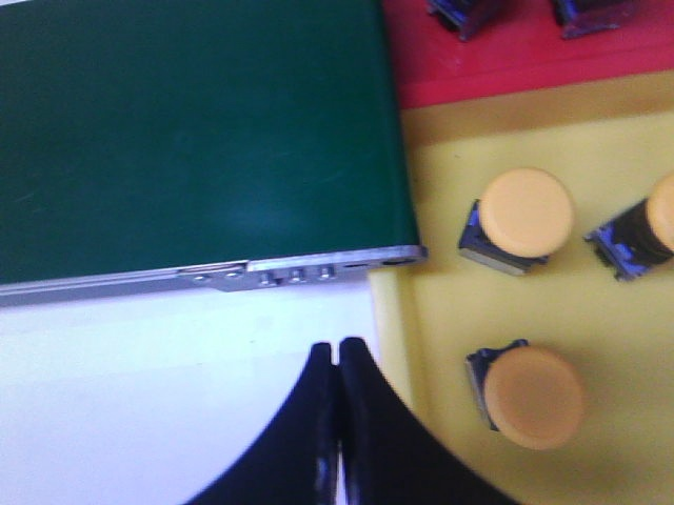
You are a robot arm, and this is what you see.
Looking at the spot at (317,443) and the spot at (638,467), the one further back is the spot at (638,467).
Looking at the spot at (241,484) and the spot at (103,48), the one further back is the spot at (103,48).
The camera is separated from the spot at (666,392) by 267mm.
